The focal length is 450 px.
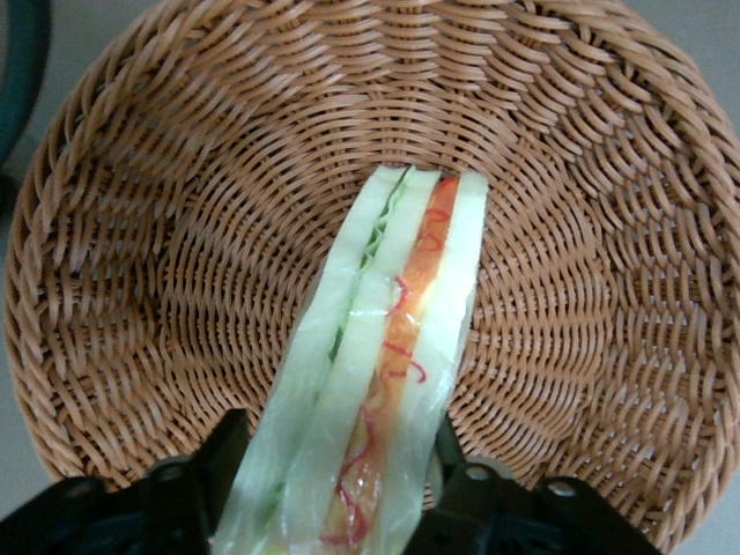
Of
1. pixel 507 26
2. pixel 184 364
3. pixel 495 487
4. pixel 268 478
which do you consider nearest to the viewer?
pixel 495 487

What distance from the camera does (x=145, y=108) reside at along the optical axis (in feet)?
0.544

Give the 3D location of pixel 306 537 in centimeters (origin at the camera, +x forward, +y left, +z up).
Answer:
(12.3, 1.8, -7.0)

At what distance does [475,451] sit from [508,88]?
0.559 ft

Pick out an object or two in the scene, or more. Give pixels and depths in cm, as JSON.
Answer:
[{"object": "sandwich", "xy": [382, 383], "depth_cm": 13.6}, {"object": "basket", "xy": [140, 231], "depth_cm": 19.6}]

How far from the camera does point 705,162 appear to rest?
15.7cm

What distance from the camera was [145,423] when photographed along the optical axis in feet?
0.685

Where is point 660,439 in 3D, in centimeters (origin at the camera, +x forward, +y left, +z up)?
(19.1, -12.3, -6.7)

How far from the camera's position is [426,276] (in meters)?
0.150

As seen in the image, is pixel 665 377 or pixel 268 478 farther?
pixel 665 377

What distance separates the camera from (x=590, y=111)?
0.569ft

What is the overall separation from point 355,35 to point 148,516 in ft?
0.556

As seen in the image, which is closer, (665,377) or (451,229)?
(451,229)

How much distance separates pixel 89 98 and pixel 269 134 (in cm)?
6.9

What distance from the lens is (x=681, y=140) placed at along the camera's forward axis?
0.160 metres

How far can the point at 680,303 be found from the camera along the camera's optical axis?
18.5 centimetres

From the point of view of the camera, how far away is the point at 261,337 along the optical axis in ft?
0.697
